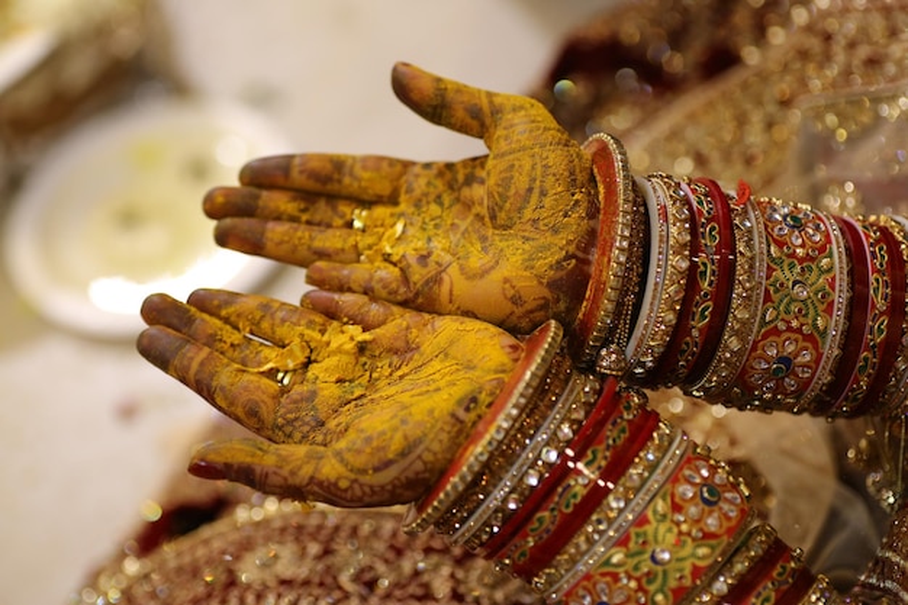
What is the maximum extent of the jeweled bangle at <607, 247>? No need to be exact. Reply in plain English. Roughly 79 mm.
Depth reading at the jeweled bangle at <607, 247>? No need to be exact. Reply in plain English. 490 mm.
